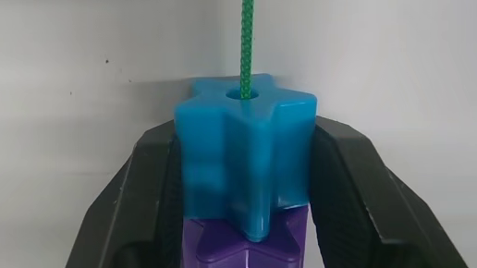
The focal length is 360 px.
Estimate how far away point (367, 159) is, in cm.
6.9
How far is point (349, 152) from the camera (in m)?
0.071
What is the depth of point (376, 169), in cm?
6.7
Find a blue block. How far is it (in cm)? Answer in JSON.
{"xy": [244, 147], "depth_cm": 7.8}
